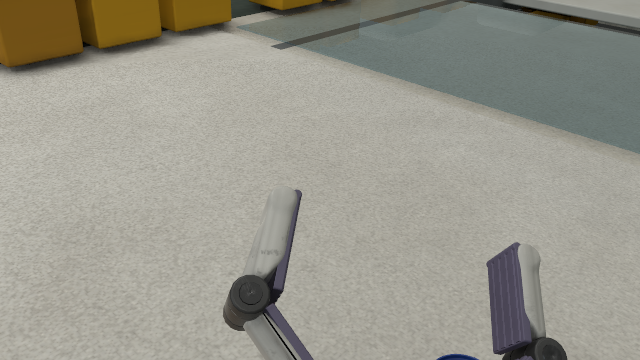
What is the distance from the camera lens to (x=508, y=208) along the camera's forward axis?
939 millimetres

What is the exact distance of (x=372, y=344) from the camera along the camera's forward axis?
66.0 cm

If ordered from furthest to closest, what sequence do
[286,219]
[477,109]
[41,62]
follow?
[41,62], [477,109], [286,219]

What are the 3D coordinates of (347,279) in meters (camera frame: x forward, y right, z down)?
(0.761, 0.038, 0.139)

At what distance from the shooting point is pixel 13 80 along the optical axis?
1.36 meters

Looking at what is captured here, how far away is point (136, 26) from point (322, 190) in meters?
0.98

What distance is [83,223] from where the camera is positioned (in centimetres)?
85.0

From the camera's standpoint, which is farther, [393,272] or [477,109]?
[477,109]

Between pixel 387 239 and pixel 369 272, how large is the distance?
0.09 meters

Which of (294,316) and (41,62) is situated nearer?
(294,316)

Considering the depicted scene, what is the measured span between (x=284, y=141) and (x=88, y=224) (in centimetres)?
42.6

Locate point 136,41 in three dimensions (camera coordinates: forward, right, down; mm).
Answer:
(1643, -552, -416)

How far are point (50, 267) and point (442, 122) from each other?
33.53 inches

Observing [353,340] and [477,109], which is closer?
[353,340]

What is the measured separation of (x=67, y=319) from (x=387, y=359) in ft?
1.29

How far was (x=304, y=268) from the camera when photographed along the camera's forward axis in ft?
2.55

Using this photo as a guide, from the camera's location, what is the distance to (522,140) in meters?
1.18

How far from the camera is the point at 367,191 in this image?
0.97 meters

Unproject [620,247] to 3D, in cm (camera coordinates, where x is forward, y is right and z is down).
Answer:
(85.4, 46.9, 10.5)

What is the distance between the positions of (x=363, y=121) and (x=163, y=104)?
18.28 inches

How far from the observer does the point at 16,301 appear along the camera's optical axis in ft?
2.29

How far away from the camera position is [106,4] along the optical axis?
1.53 metres

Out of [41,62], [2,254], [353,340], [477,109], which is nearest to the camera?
[353,340]
